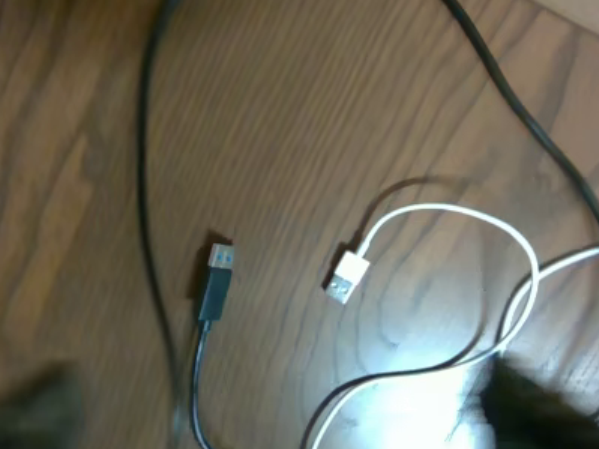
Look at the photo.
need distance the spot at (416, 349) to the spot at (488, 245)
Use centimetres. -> 6.7 cm
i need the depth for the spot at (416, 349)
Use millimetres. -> 266 mm
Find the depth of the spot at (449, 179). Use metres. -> 0.256 m
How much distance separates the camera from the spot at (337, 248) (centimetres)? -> 25.6 cm
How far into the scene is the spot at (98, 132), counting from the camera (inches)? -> 9.5 in
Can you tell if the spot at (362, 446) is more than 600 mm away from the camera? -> No
